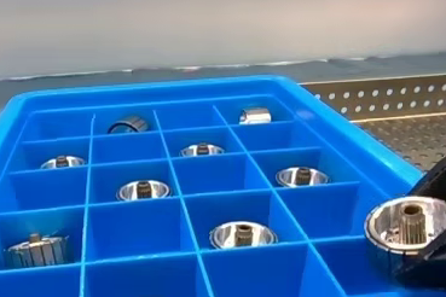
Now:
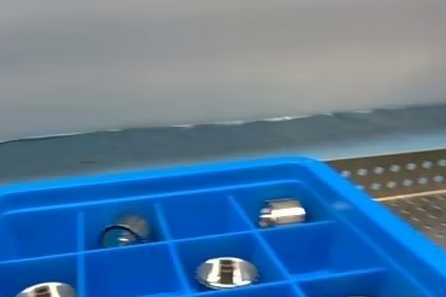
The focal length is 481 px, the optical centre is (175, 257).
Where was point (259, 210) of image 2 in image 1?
[238, 117]
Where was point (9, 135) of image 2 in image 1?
[34, 72]
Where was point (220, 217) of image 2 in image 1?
[206, 123]
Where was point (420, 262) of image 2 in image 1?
[341, 136]
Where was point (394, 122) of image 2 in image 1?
[381, 67]
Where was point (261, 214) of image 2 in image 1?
[240, 120]
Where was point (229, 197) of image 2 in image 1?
[213, 106]
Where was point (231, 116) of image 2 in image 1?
[233, 59]
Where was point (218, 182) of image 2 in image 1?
[205, 94]
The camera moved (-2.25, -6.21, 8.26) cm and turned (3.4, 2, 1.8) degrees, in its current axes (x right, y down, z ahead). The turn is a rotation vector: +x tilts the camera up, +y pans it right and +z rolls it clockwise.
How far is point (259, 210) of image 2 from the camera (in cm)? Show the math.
In image 1: (238, 117)
Lens distortion: small
Without the rotation = (238, 117) rotated by (-3.4, -2, -1.8) degrees = (216, 146)
Parallax in y = 146 - 210 = -64 px
Pixels from centre = 146 - 257 = -111 px
Depth = (focal length * move down - pixels from centre * move ahead) / parallax = (481 * (-6.21) - (-111) * 8.26) / (-64) = (-2987.01 - (-916.86)) / (-64) = -2070.15 / (-64) = 32.3 cm
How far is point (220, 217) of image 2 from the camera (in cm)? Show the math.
In image 1: (206, 123)
Lens distortion: small
Without the rotation = (206, 123) rotated by (-3.4, -2, -1.8) degrees = (185, 153)
Parallax in y = 153 - 217 = -64 px
Pixels from centre = 153 - 257 = -104 px
Depth = (focal length * move down - pixels from centre * move ahead) / parallax = (481 * (-6.21) - (-104) * 8.26) / (-64) = (-2987.01 - (-859.04)) / (-64) = -2127.97 / (-64) = 33.2 cm
